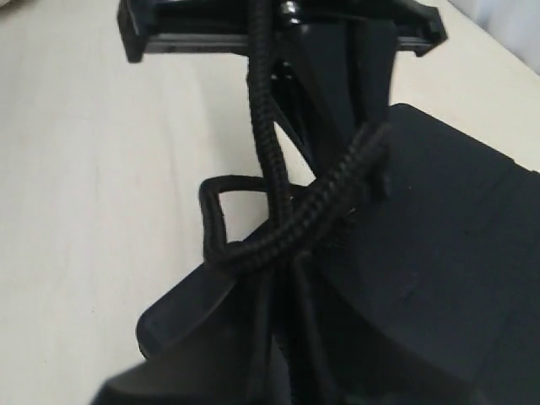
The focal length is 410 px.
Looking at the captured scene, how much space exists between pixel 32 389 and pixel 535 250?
0.318 metres

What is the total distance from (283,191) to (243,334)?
52 mm

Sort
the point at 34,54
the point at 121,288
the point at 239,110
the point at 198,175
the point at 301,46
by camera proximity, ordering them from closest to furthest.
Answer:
the point at 301,46
the point at 121,288
the point at 198,175
the point at 239,110
the point at 34,54

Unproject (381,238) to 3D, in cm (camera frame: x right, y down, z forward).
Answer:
(7.0, 3.3, 25.9)

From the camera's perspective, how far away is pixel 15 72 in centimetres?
47.4

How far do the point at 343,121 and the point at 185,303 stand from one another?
142mm

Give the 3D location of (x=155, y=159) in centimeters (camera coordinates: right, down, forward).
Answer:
(-10.6, -2.4, 38.8)

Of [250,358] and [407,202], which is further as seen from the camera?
[407,202]

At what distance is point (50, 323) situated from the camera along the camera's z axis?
11.25 inches

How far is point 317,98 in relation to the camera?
0.152 m

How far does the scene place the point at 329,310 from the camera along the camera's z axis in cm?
8.4

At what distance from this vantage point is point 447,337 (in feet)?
0.717

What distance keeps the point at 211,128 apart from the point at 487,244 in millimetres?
266

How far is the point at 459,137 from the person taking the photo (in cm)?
31.4

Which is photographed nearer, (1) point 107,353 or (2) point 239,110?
(1) point 107,353

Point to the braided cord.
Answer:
(312,212)

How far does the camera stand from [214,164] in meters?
0.385

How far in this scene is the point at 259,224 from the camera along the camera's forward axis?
341 millimetres
